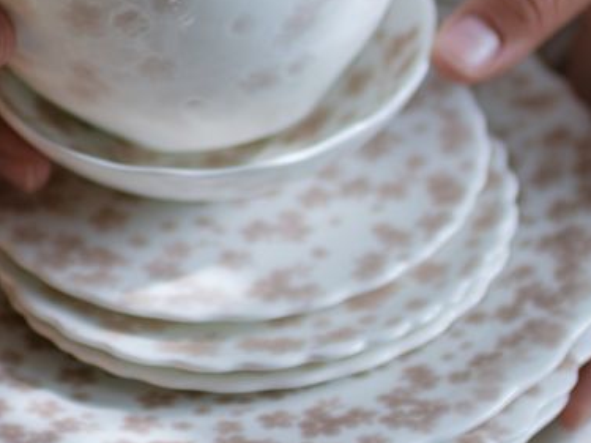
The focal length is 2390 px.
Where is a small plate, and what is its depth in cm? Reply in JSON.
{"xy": [290, 336], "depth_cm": 59.5}
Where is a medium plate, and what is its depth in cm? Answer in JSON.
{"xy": [263, 230], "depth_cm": 63.1}
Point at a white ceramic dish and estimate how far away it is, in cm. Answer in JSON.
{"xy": [180, 439], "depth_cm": 57.8}
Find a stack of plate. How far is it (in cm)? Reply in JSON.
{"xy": [235, 317], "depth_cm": 59.5}
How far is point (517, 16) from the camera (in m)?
0.639
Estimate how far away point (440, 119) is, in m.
0.662
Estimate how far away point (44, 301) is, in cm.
60.8
